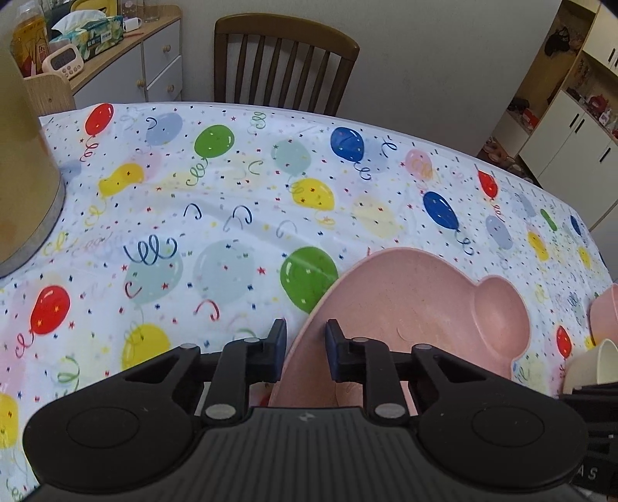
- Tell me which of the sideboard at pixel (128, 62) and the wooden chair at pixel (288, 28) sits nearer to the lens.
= sideboard
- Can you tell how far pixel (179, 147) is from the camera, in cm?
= 25.3
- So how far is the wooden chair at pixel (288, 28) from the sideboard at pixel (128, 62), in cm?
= 47.4
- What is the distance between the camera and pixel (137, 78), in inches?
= 18.8
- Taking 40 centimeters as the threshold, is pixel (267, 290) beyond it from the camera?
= No
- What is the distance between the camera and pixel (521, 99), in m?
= 1.929
